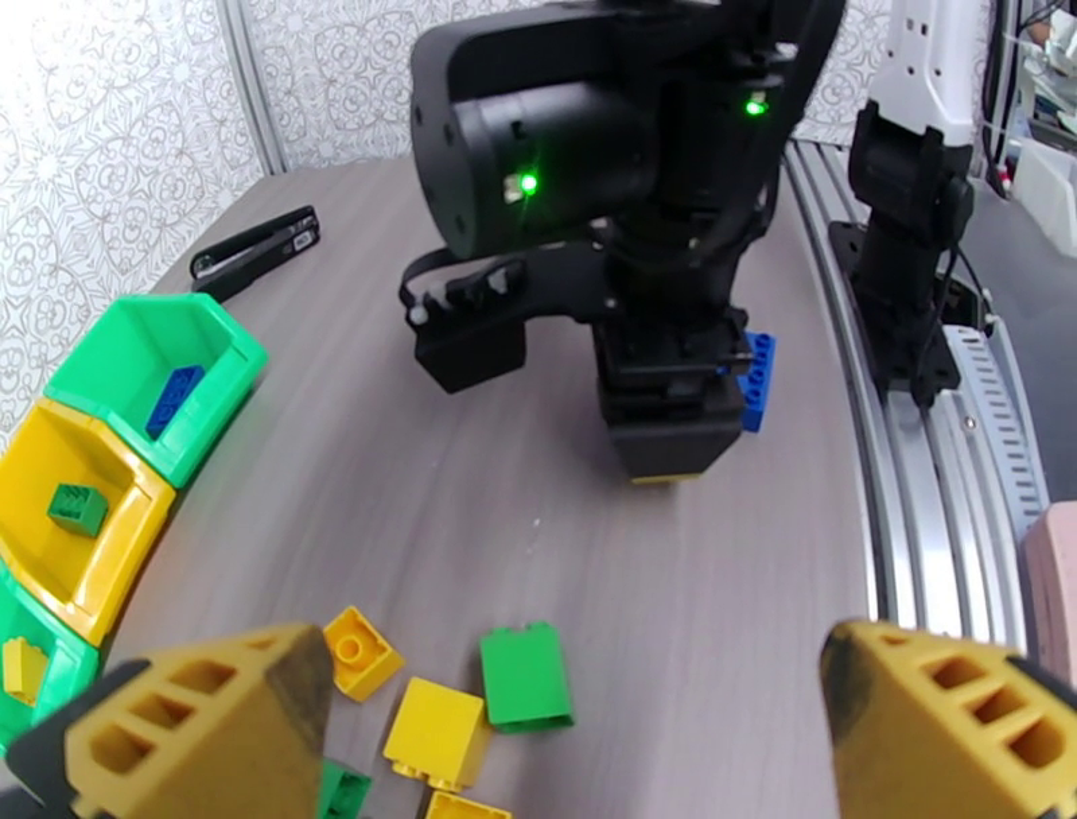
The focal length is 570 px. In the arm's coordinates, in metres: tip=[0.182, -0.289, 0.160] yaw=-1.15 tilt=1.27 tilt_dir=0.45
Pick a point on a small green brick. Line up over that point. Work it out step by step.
Small green brick: at (525, 678)
Going straight down, the gripper lands at: (607, 762)
Error right in the picture: about -0.030 m
Error up in the picture: about 0.032 m
Picture right, in the arm's axes = (cos(yaw), sin(yaw)) = (cos(-1.15), sin(-1.15)) = (0.408, -0.913)
Picture up, in the arm's axes = (-sin(yaw), cos(yaw)) = (0.913, 0.408)
Move = error right * picture right + error up * picture up = -0.030 * (0.408, -0.913) + 0.032 * (0.913, 0.408) = (0.017, 0.040) m
New position = tip + move = (0.182, -0.289) + (0.017, 0.040) = (0.199, -0.249) m
Distance to move = sqrt(0.017^2 + 0.040^2) = 0.043 m
Already lined up (within 0.02 m)? 0.043 >= 0.02, so no
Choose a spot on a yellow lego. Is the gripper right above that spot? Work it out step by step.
Yellow lego: at (439, 737)
Going straight down, the gripper lands at: (607, 762)
Error right in the picture: about -0.063 m
Error up in the picture: about 0.005 m
Picture right, in the arm's axes = (cos(yaw), sin(yaw)) = (cos(-1.15), sin(-1.15)) = (0.408, -0.913)
Picture up, in the arm's axes = (-sin(yaw), cos(yaw)) = (0.913, 0.408)
Move = error right * picture right + error up * picture up = -0.063 * (0.408, -0.913) + 0.005 * (0.913, 0.408) = (-0.021, 0.060) m
New position = tip + move = (0.182, -0.289) + (-0.021, 0.060) = (0.161, -0.229) m
Distance to move = sqrt((-0.021)^2 + 0.060^2) = 0.064 m
Lined up (within 0.02 m)? 0.064 >= 0.02, so no
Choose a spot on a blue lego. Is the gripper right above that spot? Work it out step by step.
Blue lego: at (185, 379)
Going straight down, the gripper lands at: (607, 762)
Error right in the picture: about -0.302 m
Error up in the picture: about 0.228 m
Picture right, in the arm's axes = (cos(yaw), sin(yaw)) = (cos(-1.15), sin(-1.15)) = (0.408, -0.913)
Picture up, in the arm's axes = (-sin(yaw), cos(yaw)) = (0.913, 0.408)
Move = error right * picture right + error up * picture up = -0.302 * (0.408, -0.913) + 0.228 * (0.913, 0.408) = (0.085, 0.369) m
New position = tip + move = (0.182, -0.289) + (0.085, 0.369) = (0.267, 0.080) m
Distance to move = sqrt(0.085^2 + 0.369^2) = 0.379 m
Lined up (within 0.02 m)? 0.379 >= 0.02, so no
